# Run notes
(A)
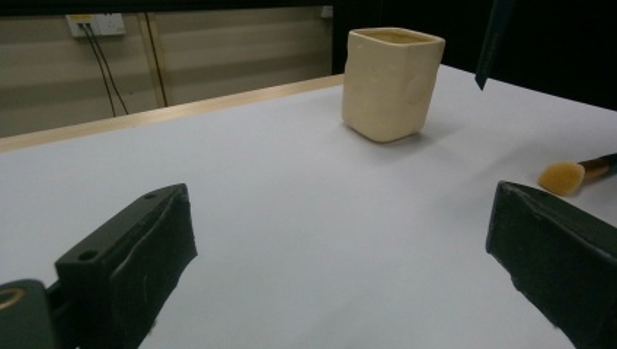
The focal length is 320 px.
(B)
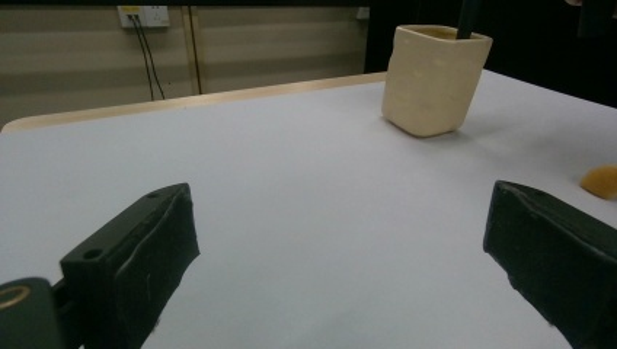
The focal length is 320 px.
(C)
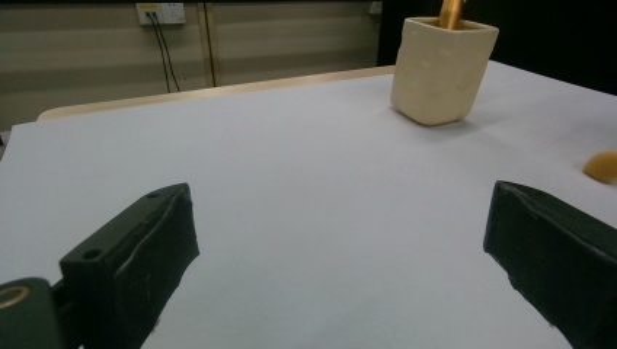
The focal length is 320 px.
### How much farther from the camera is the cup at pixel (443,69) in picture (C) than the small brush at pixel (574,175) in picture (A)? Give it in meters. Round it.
0.05 meters.

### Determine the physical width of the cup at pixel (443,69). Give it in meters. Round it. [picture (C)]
0.10 meters.

